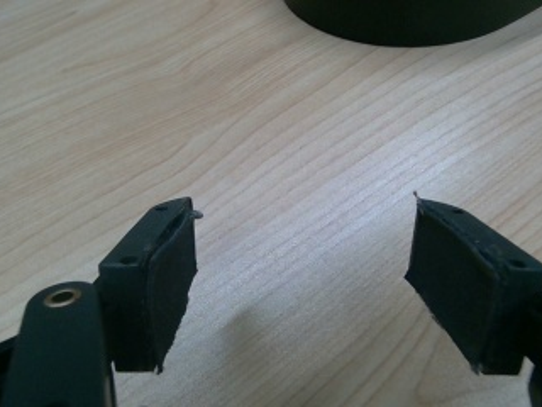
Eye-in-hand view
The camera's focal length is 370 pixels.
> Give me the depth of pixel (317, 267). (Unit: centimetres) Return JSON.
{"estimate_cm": 12.8}
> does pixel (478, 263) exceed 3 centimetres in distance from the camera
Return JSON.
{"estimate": true}
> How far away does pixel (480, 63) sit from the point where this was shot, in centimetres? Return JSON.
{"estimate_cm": 17.1}
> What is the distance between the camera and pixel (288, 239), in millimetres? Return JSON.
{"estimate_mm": 135}
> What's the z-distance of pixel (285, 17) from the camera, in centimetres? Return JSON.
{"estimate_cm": 20.8}
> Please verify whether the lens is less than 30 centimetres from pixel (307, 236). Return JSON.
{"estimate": true}
